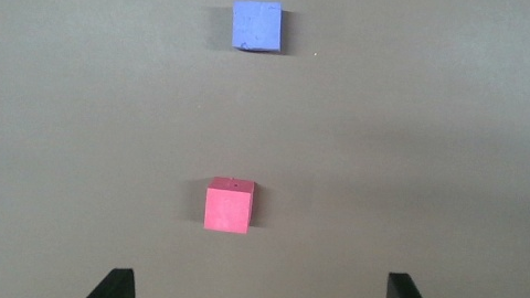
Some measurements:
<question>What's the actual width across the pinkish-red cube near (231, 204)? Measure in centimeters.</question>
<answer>About 6.6 centimeters, judging by the image.</answer>
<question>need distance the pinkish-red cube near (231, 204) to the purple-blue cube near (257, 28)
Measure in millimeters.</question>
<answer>Roughly 238 millimeters in a straight line.</answer>
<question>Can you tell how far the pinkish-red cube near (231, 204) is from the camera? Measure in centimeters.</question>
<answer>58.6 centimeters or so.</answer>
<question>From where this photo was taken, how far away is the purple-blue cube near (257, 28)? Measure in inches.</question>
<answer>Roughly 21.6 inches.</answer>
